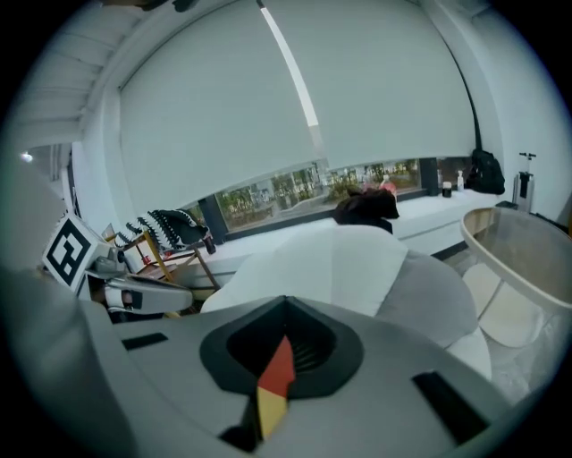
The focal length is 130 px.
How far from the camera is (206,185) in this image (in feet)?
2.51

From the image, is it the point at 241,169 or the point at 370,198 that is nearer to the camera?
the point at 370,198

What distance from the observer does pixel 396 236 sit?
0.58 meters

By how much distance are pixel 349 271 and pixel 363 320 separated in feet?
1.21

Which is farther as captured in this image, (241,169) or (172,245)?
(241,169)

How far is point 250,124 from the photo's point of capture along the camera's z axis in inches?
24.24

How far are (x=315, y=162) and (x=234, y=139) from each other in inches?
18.74

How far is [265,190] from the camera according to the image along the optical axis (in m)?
0.88

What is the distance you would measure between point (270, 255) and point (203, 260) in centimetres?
48.9

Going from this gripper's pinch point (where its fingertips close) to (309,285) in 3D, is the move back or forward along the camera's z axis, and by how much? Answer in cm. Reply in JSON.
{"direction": "forward", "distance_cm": 34.5}

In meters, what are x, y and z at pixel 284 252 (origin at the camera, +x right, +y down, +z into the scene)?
(-0.014, 0.084, 0.530)

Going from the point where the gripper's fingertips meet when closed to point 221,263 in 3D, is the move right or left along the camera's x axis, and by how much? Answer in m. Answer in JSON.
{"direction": "left", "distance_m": 0.384}

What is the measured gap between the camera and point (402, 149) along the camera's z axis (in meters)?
0.57

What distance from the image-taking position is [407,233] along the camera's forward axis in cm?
56.2

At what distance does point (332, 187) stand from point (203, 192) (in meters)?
0.85

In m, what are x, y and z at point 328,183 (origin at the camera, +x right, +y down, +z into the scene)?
(0.256, -0.304, 0.810)

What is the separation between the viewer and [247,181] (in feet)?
2.42

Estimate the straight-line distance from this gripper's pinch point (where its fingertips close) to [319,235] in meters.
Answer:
0.41

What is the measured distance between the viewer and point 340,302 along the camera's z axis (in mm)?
388

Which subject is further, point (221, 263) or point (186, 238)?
point (221, 263)

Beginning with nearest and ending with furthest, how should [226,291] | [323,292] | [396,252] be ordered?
1. [396,252]
2. [323,292]
3. [226,291]

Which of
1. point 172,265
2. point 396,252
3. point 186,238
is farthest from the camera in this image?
point 172,265

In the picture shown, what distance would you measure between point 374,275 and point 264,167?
2.325 ft

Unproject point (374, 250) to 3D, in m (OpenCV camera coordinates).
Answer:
(0.263, 0.058, 0.366)

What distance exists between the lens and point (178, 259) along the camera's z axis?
762 mm

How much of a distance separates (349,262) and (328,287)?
0.361 feet

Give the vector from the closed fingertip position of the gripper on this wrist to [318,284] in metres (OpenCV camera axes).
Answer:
(0.112, 0.128, 0.336)
